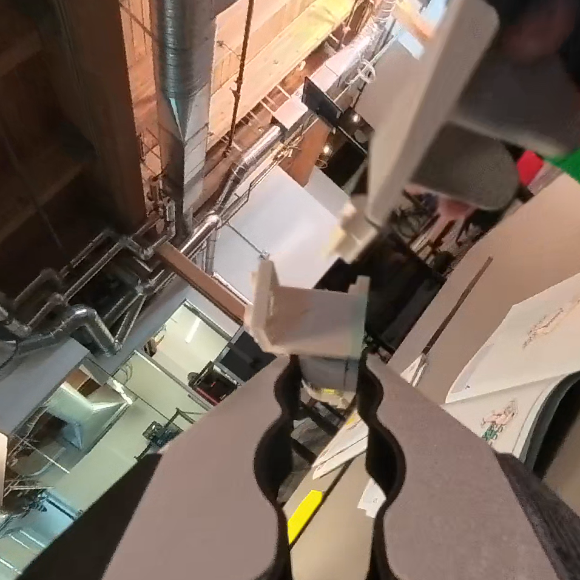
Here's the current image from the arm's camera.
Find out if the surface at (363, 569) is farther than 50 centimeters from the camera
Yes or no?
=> No
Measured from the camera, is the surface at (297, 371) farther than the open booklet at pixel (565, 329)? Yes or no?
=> No
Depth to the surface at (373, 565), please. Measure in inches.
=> 11.7 inches
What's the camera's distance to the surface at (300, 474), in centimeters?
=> 385.2 centimeters
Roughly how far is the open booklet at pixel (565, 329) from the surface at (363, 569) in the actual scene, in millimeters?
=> 220 millimeters
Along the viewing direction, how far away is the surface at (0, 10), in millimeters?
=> 3384 millimeters
